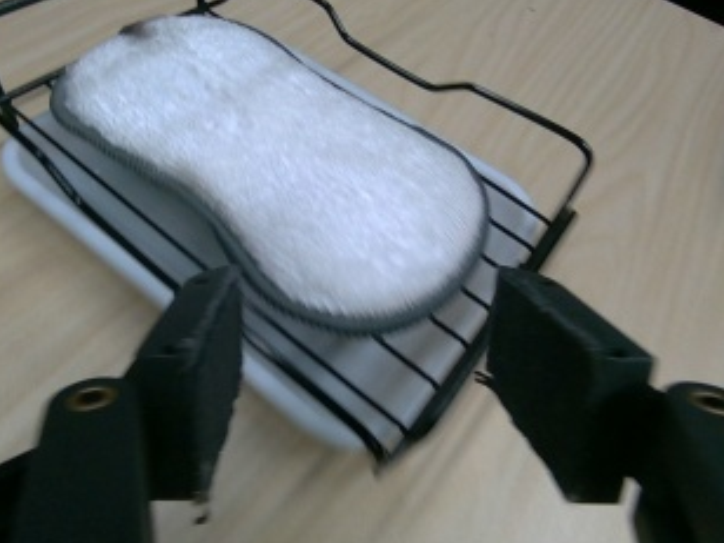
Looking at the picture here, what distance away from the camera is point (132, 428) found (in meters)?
0.059

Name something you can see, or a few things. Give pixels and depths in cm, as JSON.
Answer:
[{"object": "rack", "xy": [544, 247], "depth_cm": 19.7}]

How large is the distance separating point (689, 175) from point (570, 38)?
0.411 feet

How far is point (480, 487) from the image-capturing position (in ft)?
0.577

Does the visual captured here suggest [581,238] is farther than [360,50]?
No

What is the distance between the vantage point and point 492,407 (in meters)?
0.193

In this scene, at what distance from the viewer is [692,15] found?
40.7 cm

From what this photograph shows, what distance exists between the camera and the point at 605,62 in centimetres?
34.6

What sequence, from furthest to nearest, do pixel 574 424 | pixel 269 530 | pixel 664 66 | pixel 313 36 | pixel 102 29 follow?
pixel 664 66 > pixel 313 36 > pixel 102 29 > pixel 269 530 > pixel 574 424

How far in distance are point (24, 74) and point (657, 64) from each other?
386 mm

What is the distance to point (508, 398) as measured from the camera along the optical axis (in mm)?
95

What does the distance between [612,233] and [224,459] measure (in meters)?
0.207

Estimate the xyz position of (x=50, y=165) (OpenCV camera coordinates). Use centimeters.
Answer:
(-11.9, -4.0, 18.5)

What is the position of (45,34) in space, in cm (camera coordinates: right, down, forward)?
(-16.9, -12.7, 25.8)

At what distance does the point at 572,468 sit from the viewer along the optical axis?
0.077m

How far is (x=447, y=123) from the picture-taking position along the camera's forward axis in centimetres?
28.0

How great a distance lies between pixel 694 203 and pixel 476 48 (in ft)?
0.505

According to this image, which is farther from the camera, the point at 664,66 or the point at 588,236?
the point at 664,66
